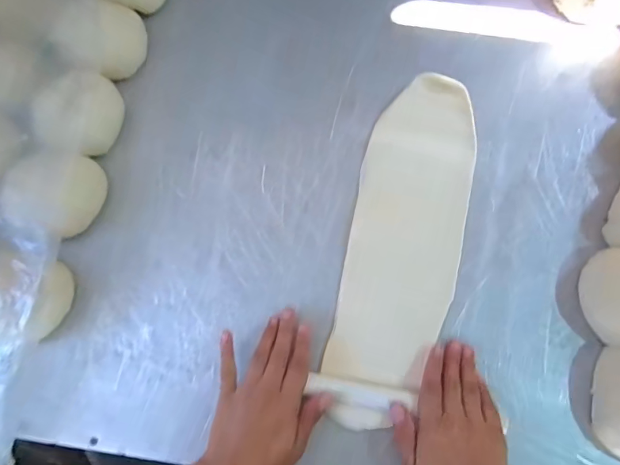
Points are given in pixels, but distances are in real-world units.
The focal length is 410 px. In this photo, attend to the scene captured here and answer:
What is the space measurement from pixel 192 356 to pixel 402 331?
0.724ft

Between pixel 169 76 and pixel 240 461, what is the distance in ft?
1.374

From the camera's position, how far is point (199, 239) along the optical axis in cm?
46.4

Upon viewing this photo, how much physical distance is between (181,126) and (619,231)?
1.638 feet

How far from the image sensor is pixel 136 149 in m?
0.486

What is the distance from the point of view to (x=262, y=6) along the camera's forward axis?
1.702 ft

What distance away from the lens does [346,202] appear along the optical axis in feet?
1.499

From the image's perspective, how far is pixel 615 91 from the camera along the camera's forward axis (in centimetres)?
44.2

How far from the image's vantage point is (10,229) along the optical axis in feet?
1.372

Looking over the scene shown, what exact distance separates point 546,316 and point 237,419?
0.322 metres

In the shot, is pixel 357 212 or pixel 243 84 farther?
pixel 243 84

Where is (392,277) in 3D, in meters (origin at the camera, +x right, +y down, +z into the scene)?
(0.091, 0.049, 0.438)

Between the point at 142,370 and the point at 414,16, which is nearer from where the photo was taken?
the point at 142,370

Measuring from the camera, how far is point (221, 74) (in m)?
0.498

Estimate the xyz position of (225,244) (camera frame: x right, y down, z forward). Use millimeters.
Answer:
(-92, 13, 461)

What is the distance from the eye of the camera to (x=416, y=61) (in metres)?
0.474

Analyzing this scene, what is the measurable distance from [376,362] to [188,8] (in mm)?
479

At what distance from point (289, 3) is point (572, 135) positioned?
1.245 ft

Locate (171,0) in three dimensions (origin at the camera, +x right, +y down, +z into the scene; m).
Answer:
(-0.170, -0.289, 0.524)

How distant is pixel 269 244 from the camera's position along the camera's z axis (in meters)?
0.455
